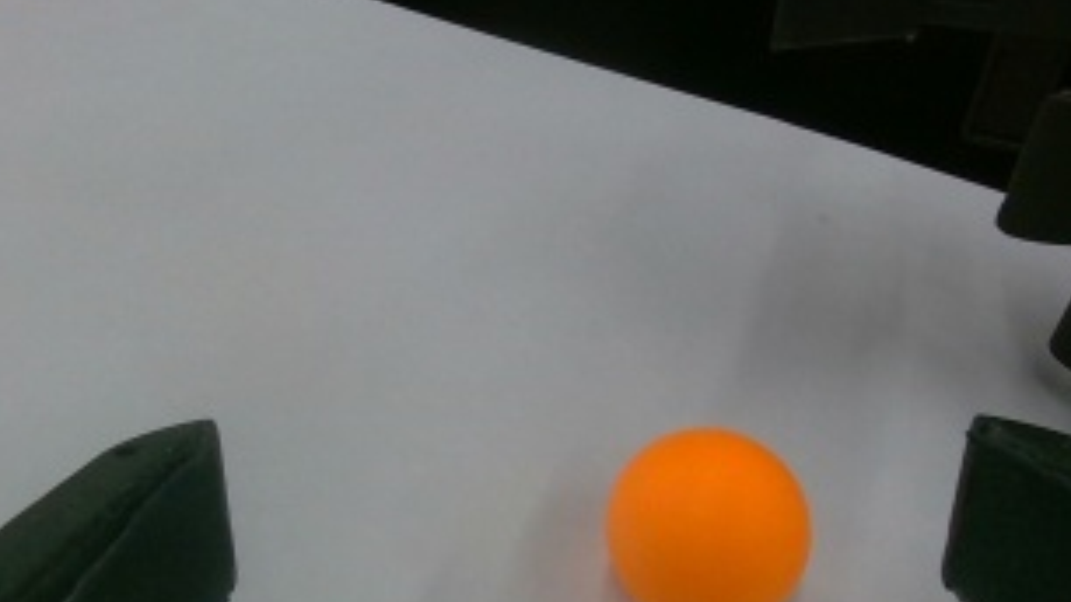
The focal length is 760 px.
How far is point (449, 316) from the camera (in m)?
0.226
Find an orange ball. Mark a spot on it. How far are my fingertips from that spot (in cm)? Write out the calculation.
Where the fingertips would meet: at (576, 449), depth ≈ 11.4 cm
Orange ball: at (708, 512), depth ≈ 13.9 cm
Ahead = object depth - fingertip depth = 13.9 - 11.4 = 2.5 cm
Right of the fingertips ≈ 2.6 cm
Down from the fingertips ≈ 1.3 cm
Total distance = sqrt(ahead^2 + right^2 + down^2) = sqrt(2.5^2 + 2.6^2 + 1.3^2) = 3.8 cm
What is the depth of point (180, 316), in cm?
21.1
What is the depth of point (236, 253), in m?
0.235
